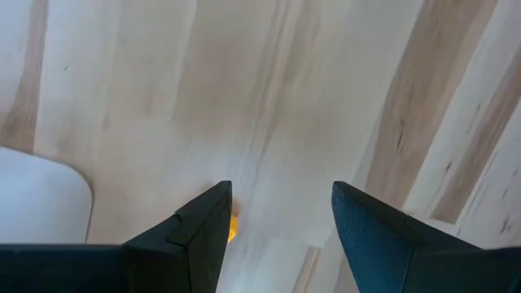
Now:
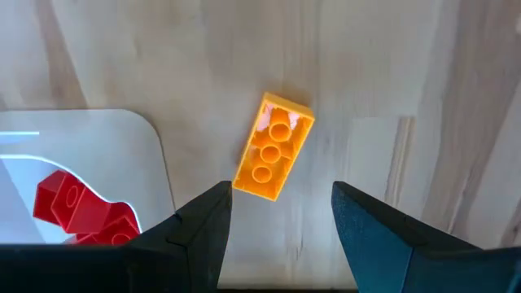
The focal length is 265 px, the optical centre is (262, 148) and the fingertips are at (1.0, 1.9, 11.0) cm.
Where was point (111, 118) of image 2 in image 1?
[50, 173]
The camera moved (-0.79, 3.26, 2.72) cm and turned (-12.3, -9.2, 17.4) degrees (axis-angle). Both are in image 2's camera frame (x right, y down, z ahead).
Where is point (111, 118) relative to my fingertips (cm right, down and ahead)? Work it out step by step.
Same point in image 1: (50, 173)
Lens distortion: small
Without the rotation = (50, 173) rotated by (12.3, 9.2, -17.4) degrees = (122, 166)
Parallax in y = 166 - 118 = 48 px
Pixels from centre = 166 - 148 = 18 px
Depth = (focal length * move down - pixels from centre * move ahead) / parallax = (265 * 3.26 - 18 * 2.72) / 48 = (863.9 - 48.96) / 48 = 814.94 / 48 = 17.0 cm
Right of the camera = (x - centre x) * depth / focal length = (111 - 262) * 17.0 / 265 = -9.7 cm
Down from the camera = (y - centre y) * depth / focal length = (118 - 148) * 17.0 / 265 = -1.9 cm
Offset = (right, down, depth) - fingertips = (-9.7, -1.9, 17.0) - (1.0, 1.9, 11.0) = (-10.7, -3.8, 6.0) cm
Is that point where the fingertips would close? no
